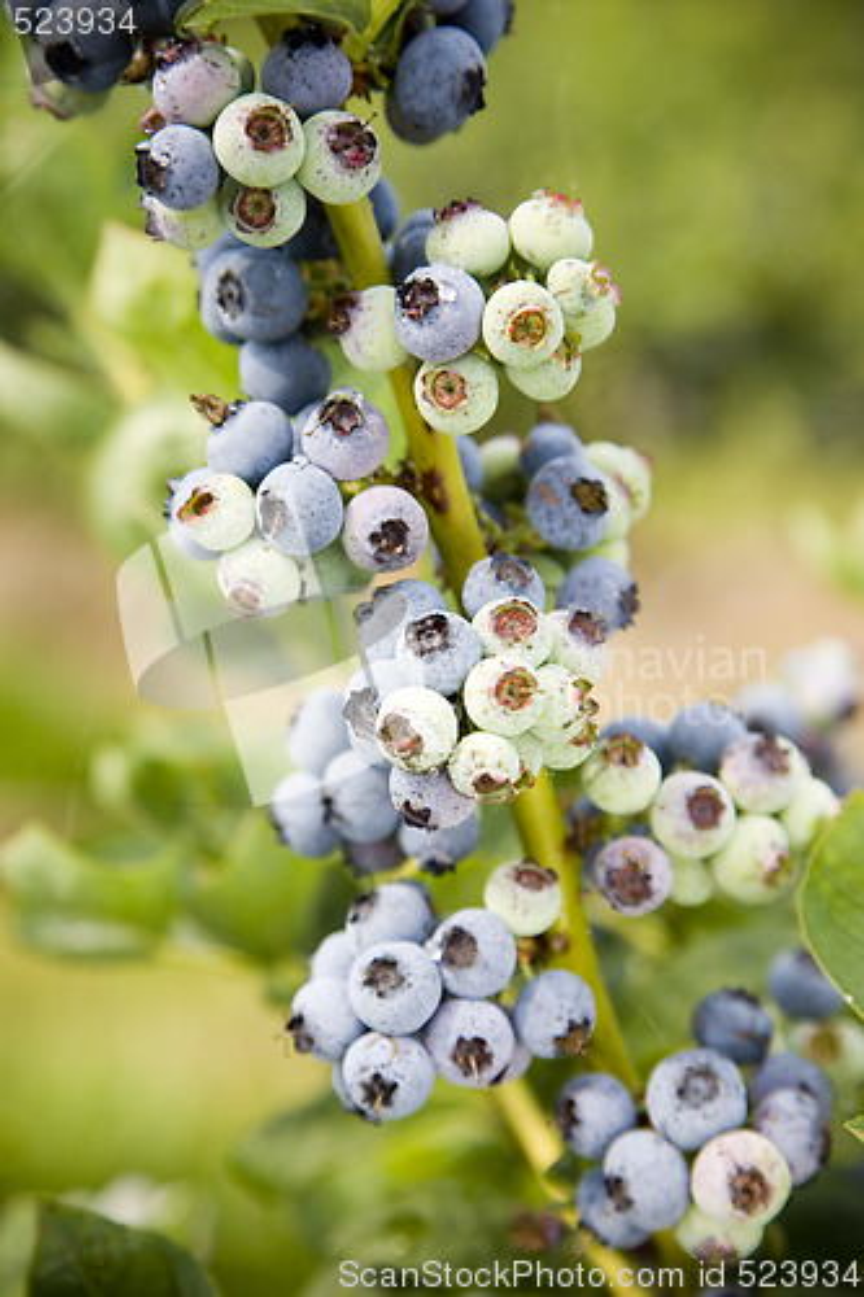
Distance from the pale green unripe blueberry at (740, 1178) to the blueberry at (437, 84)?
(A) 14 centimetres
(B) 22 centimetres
(A)
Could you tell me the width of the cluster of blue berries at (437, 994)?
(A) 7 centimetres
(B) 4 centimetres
(B)
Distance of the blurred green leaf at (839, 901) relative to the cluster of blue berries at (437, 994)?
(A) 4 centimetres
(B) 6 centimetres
(B)
